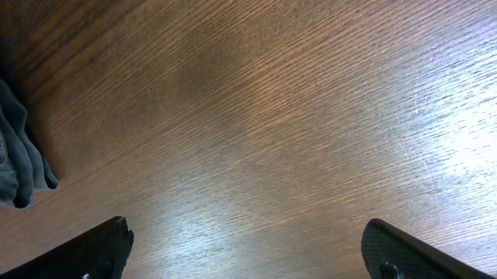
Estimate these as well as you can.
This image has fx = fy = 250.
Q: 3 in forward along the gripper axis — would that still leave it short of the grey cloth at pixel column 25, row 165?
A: yes
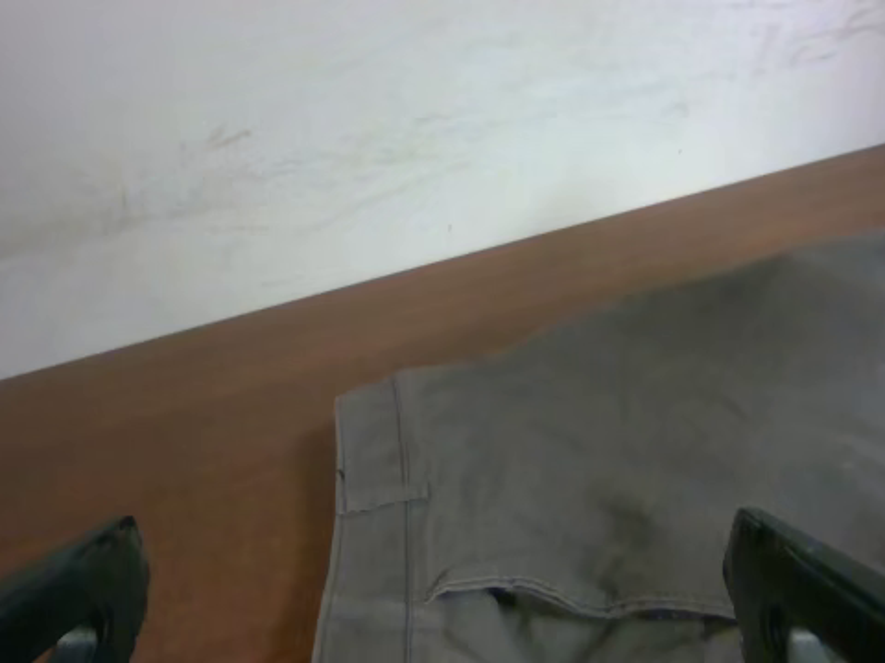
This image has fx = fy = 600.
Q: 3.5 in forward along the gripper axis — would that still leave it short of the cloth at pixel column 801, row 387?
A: yes
